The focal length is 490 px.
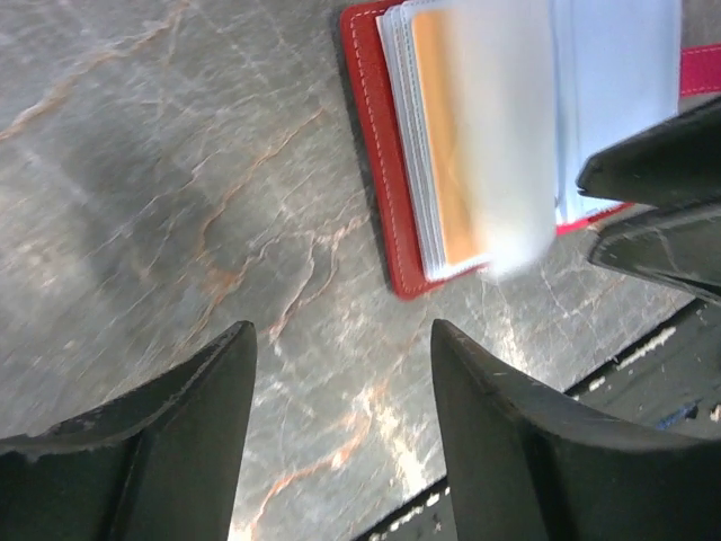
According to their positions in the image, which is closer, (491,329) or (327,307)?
(327,307)

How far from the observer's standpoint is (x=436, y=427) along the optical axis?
0.722 ft

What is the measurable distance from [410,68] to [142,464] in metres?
0.14

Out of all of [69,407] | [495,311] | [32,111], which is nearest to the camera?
[32,111]

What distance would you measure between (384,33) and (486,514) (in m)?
0.14

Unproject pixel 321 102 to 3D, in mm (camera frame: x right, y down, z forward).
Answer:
(-13, -56, 161)

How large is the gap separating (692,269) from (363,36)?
0.12 m

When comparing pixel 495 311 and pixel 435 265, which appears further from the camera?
pixel 495 311

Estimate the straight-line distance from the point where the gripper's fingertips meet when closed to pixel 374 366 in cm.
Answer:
5.3

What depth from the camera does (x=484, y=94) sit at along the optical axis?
0.17 meters

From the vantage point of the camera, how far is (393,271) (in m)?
0.18

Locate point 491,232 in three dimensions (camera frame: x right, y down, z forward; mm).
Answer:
(51, -15, 191)

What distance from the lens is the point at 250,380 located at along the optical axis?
0.453ft

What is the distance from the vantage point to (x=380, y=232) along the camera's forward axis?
18.2cm

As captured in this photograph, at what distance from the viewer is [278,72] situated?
153 millimetres

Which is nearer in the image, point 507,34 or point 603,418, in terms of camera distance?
point 603,418

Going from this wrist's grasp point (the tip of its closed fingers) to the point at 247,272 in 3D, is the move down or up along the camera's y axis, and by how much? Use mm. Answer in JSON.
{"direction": "up", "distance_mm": 19}

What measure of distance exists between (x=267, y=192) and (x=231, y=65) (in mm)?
40

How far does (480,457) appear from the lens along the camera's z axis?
9.4 centimetres

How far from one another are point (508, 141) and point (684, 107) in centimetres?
11.8

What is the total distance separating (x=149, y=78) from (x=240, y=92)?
0.03 metres

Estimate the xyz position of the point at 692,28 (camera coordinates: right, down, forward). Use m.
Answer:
(0.152, -0.111, 0.225)

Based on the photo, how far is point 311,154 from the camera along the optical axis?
16.4 cm

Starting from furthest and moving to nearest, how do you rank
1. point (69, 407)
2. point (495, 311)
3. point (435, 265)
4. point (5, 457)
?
1. point (495, 311)
2. point (435, 265)
3. point (69, 407)
4. point (5, 457)

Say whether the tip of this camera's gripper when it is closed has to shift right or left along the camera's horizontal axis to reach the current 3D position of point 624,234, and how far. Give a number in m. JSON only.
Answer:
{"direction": "right", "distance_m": 0.078}

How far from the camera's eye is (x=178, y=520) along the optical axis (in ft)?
0.26

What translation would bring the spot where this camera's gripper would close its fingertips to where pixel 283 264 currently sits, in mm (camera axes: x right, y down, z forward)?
(-21, -21, 21)
